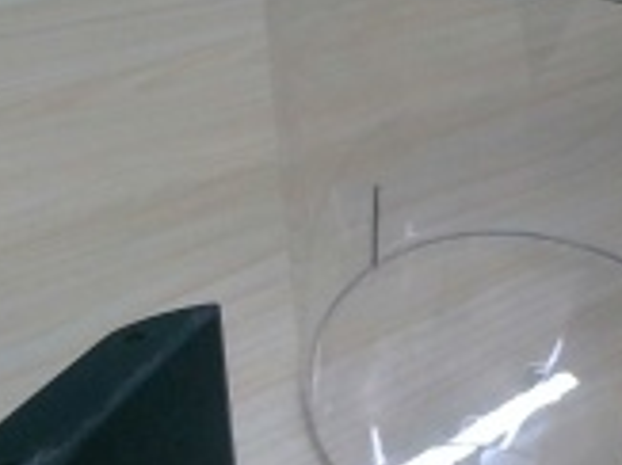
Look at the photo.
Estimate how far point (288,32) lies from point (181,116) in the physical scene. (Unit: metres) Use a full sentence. distance from point (181,116) to point (288,32) is roughly 0.222 m
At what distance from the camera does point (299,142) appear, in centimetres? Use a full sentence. The depth of point (299,142) is 15.2 cm.
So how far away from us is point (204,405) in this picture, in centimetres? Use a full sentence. The distance between the lens and point (204,405) is 9.1 cm.
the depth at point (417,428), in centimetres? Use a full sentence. The depth of point (417,428) is 16.5 cm.
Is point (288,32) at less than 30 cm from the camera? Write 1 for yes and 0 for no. 1
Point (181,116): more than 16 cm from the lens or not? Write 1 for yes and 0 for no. 1
